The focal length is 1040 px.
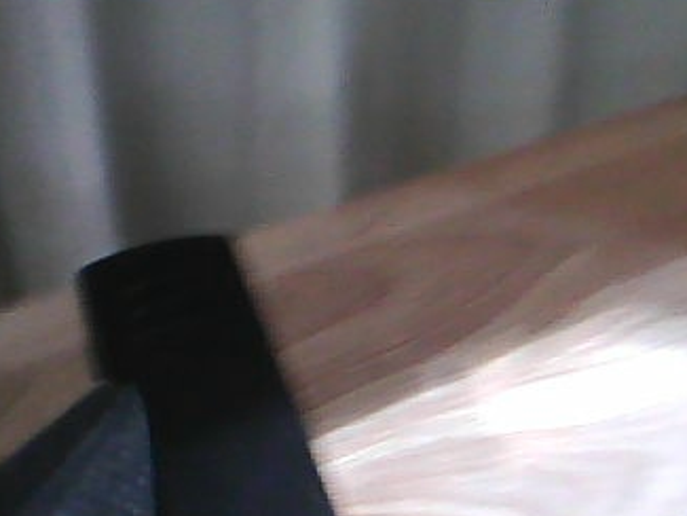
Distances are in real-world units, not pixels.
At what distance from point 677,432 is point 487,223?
0.113 m

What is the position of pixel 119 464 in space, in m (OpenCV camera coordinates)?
(-0.023, 0.021, 0.112)

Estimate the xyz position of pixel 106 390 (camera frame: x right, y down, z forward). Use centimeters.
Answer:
(-2.8, 1.6, 12.8)

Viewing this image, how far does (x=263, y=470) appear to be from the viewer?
213mm

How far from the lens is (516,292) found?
1.160ft

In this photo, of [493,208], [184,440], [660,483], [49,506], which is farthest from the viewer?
[493,208]

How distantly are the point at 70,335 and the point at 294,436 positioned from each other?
5.62 inches

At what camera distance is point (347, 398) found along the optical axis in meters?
0.314

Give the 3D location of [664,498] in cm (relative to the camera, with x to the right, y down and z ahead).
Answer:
(8.8, 6.6, 28.3)

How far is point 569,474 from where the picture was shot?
29.1cm

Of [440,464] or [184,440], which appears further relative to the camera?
[440,464]

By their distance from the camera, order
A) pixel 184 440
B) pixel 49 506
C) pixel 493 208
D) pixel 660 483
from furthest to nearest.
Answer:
pixel 493 208, pixel 660 483, pixel 184 440, pixel 49 506

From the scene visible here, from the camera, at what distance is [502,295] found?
352 mm

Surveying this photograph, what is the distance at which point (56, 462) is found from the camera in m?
0.104

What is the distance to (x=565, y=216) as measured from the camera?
0.389 m

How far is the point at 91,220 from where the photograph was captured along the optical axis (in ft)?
1.452

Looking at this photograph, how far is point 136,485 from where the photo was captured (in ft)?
0.389

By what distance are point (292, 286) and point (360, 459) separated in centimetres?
7.9

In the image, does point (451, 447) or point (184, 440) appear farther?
point (451, 447)

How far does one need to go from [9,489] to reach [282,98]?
356 millimetres

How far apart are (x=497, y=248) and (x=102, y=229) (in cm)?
17.3

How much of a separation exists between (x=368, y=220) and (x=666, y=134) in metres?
0.144
